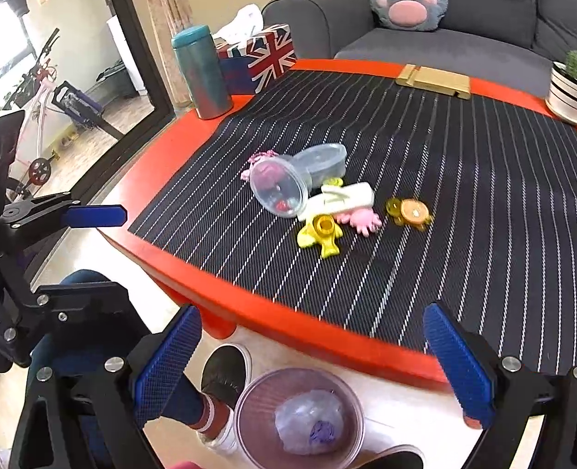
in the picture how much farther away the bin located at column 299, row 423 is than the point at column 501, row 239
30.8 centimeters
What's the camera depth reading for the cup located at column 279, row 189?
25.8 centimeters
The point at column 387, row 49 vs the point at column 243, row 306: how much deeper into the scene is the first?
38.9 centimeters
Depth order question: does the point at column 437, row 190 come after the point at column 255, row 390 going away from the camera? Yes or no?
no
From where the camera stands, is the point at column 316, row 50 or the point at column 153, row 210 closer?
the point at column 153, row 210
What's the length of the vector from the point at column 316, row 50 to the cup located at column 279, row 189?
61.3 centimeters
